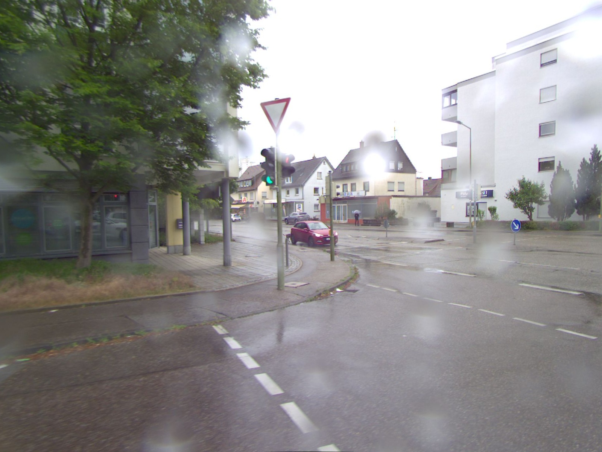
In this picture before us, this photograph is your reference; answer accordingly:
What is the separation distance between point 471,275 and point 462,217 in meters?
28.7

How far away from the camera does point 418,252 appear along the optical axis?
53.4ft

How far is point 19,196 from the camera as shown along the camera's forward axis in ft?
33.7

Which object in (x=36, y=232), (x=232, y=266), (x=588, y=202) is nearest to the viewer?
(x=36, y=232)

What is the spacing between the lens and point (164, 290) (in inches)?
295

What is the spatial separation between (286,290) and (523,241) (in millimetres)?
14413

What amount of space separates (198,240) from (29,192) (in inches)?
504

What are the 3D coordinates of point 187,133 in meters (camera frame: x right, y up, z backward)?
(-2.42, 1.91, -8.03)

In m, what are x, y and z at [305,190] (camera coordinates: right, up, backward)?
(0.74, 5.80, -62.99)

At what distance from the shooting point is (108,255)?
437 inches

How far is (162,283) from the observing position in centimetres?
795

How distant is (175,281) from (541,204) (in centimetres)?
3199

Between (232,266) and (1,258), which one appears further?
(232,266)

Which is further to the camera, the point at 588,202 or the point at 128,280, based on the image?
the point at 588,202

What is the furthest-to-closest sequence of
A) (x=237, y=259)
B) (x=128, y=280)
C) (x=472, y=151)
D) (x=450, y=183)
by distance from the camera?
(x=450, y=183)
(x=472, y=151)
(x=237, y=259)
(x=128, y=280)

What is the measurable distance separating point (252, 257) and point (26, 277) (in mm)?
8883

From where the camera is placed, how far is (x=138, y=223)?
11420 mm

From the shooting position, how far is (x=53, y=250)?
1046 centimetres

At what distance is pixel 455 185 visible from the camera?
37245 millimetres

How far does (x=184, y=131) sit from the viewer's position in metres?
8.06

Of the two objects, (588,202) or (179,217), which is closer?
(179,217)

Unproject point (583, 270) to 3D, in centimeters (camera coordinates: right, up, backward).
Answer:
(839, -127, -1074)

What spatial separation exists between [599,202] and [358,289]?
85.0 feet
